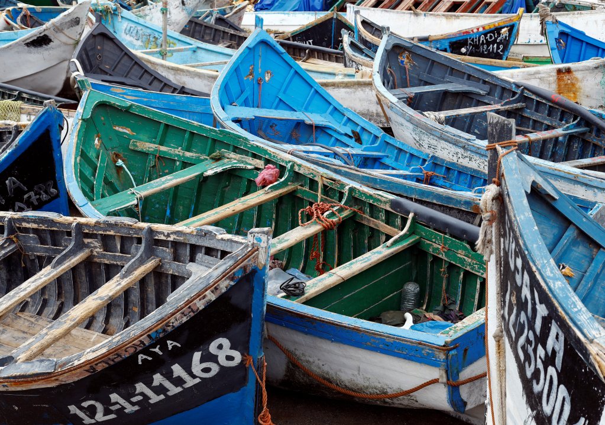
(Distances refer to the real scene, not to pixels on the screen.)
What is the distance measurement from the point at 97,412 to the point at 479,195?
11.6 feet

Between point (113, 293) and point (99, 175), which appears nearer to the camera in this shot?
point (113, 293)

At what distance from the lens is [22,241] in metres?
5.03

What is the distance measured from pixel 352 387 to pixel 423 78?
6238mm

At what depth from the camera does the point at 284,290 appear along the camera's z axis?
482 centimetres

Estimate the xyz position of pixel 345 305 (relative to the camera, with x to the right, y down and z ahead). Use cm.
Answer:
(35, 75, 512)

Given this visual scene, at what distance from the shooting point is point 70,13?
10.9 m

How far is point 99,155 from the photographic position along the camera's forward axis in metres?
7.11

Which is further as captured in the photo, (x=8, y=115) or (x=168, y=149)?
(x=8, y=115)

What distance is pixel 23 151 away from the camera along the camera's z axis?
19.9 feet

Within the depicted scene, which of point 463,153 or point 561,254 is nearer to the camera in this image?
point 561,254

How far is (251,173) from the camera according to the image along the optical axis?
264 inches

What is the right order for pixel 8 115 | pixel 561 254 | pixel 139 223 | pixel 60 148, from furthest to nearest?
pixel 8 115
pixel 60 148
pixel 139 223
pixel 561 254

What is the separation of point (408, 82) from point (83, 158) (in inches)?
202

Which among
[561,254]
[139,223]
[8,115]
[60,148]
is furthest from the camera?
[8,115]

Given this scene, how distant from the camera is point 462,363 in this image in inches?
162

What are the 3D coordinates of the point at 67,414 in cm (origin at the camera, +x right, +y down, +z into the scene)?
(-143, 122, 387)

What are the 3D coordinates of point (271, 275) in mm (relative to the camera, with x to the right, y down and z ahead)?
(-256, 525, 5301)

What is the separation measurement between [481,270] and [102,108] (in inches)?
183

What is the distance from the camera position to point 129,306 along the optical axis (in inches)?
186

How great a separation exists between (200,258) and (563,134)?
5129 mm

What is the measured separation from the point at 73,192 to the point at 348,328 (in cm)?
329

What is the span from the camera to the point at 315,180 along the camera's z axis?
613 centimetres
